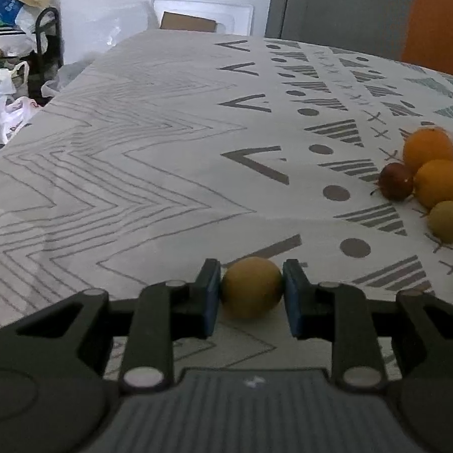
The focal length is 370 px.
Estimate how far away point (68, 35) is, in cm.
158.9
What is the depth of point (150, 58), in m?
0.39
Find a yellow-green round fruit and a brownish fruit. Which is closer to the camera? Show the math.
Yellow-green round fruit: at (253, 280), depth ≈ 13.6 cm
Brownish fruit: at (395, 183), depth ≈ 23.5 cm
Comparison: 13.6 < 23.5
Closer: yellow-green round fruit
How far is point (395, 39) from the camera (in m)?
1.66
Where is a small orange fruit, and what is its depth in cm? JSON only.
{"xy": [426, 145], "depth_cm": 25.9}
